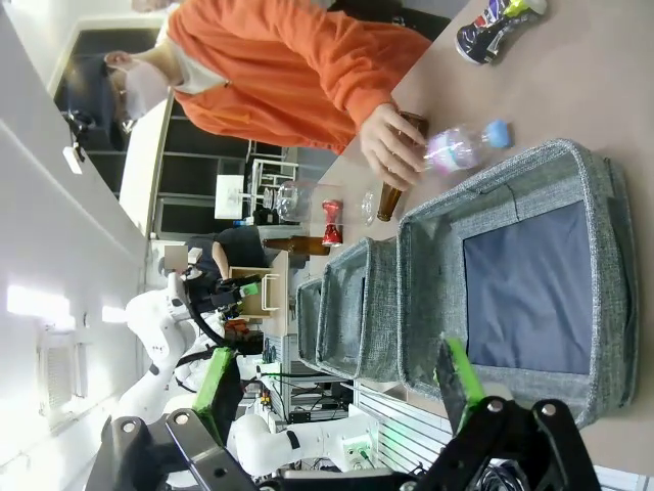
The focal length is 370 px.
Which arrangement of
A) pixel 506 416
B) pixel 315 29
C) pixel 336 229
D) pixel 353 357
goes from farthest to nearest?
pixel 336 229, pixel 353 357, pixel 315 29, pixel 506 416

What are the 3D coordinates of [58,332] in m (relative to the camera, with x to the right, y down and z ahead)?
(-2.288, 0.676, 2.523)

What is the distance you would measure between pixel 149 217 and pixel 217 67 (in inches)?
221.62

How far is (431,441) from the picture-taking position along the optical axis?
28.53 inches

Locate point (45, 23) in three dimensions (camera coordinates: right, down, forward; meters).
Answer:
(-3.787, -3.090, 3.187)

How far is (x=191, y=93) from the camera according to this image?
78.9 cm

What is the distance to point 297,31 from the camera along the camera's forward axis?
59.9 cm

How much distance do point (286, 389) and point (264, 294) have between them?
0.813m

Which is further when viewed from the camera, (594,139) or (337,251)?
(337,251)

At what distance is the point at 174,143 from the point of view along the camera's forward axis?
231.77 inches

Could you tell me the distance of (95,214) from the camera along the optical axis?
346.4cm

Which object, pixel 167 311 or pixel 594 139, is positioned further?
pixel 167 311

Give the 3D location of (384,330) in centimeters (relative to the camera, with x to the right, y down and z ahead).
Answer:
(8.2, 11.1, 51.8)

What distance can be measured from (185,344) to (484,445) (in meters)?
0.849

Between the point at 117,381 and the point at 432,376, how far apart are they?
15.684ft

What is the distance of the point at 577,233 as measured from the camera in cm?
28.8

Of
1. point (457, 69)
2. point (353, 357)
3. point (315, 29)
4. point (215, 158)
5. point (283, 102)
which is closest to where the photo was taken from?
point (457, 69)

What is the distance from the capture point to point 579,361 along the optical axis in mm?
274

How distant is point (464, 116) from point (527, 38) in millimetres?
154

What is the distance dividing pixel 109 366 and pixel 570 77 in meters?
4.806

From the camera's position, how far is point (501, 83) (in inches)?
15.53

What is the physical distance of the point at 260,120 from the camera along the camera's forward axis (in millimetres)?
863

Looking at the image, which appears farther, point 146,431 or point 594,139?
point 594,139
